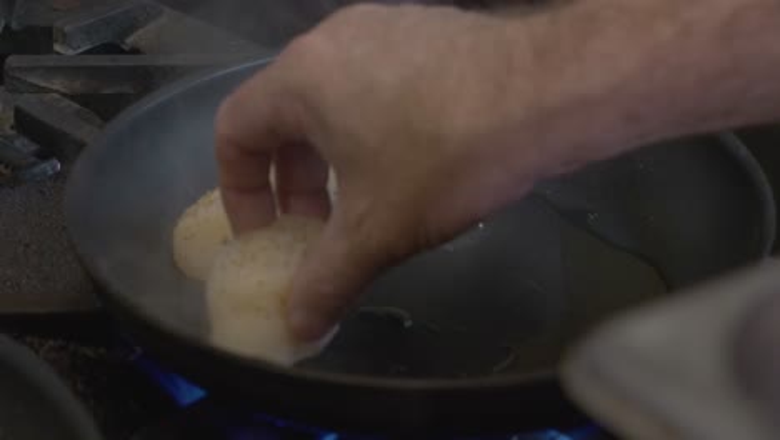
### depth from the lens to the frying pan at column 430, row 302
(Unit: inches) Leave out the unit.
29.4

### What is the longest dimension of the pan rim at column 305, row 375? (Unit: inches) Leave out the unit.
10.7

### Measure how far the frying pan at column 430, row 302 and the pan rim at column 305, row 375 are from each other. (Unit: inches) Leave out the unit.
6.4

